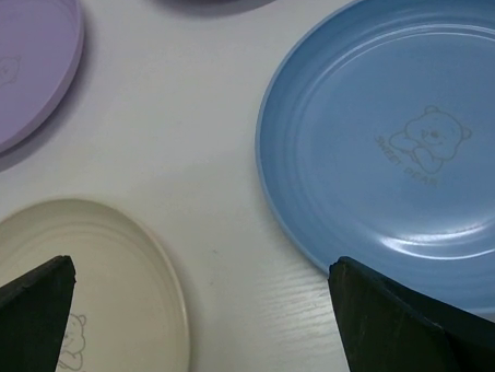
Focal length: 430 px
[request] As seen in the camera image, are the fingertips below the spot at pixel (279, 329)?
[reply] No.
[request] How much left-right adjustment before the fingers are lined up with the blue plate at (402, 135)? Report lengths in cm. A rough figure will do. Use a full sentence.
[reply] The lateral move that lines the hand up with the blue plate at (402, 135) is 12 cm to the right.
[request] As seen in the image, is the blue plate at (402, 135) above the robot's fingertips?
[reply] Yes.
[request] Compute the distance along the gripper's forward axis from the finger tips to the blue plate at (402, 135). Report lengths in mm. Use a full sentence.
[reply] Ignoring sideways offset, the blue plate at (402, 135) is ahead of the fingertips along the gripper's axis by 116 mm.
